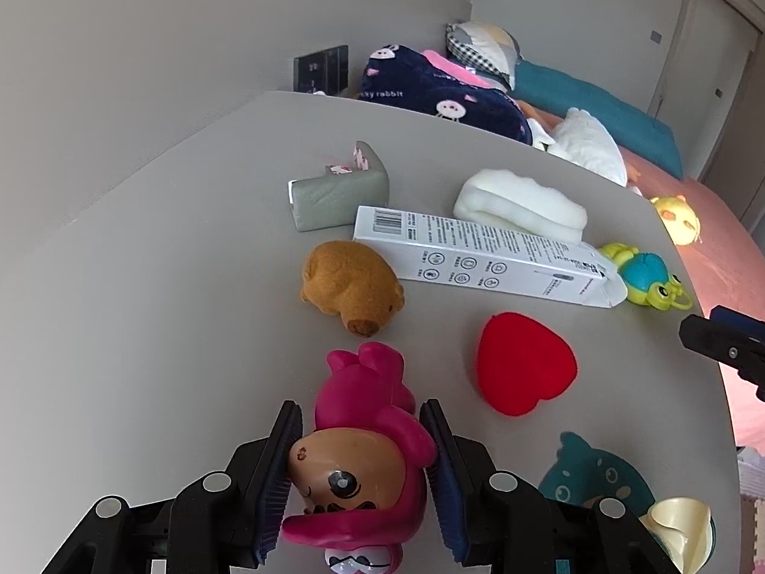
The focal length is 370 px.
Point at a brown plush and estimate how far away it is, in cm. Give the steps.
Location: (352, 284)
Opposite edges: (308, 255), (395, 314)
Size in pixels = √((395 − 308)² + (314 − 255)²) = 105 px
Physical size ≈ 4.5 cm
Distance from the camera = focal length × physical size / size in pixels = 370 × 4.5 / 105 = 15.9 cm
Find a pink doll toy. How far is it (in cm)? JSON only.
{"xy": [361, 464], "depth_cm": 8.4}
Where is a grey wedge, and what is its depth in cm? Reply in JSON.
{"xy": [340, 200], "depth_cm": 19.6}
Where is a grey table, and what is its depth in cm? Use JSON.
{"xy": [122, 308], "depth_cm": 16.6}
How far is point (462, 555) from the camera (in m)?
0.065
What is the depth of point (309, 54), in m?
0.415
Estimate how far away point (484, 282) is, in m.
0.191
